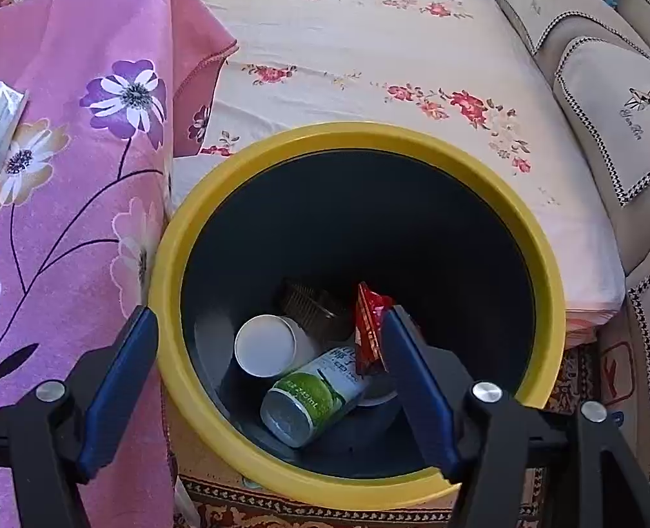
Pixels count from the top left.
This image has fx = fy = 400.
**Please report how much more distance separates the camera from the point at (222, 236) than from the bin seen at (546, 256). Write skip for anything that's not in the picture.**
Around 1.5 inches deeper.

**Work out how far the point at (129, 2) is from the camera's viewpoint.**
About 9.6 inches.

